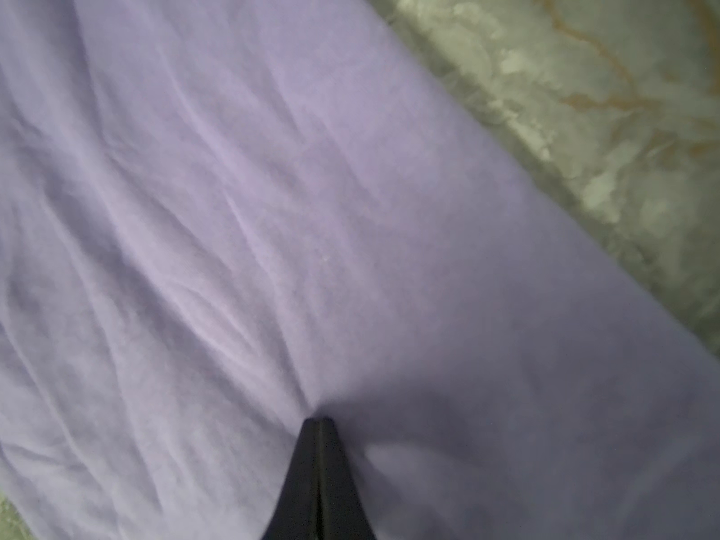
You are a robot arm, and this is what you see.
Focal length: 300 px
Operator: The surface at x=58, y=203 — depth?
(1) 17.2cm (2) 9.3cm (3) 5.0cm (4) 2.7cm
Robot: (2)
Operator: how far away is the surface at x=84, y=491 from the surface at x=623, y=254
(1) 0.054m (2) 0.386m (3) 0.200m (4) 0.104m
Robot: (3)
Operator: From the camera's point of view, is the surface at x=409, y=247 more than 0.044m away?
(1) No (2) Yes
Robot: (2)
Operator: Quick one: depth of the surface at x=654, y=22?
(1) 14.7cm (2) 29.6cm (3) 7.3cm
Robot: (3)
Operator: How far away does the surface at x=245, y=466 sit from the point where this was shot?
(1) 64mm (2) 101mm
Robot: (2)
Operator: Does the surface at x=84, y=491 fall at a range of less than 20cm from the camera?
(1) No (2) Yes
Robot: (2)
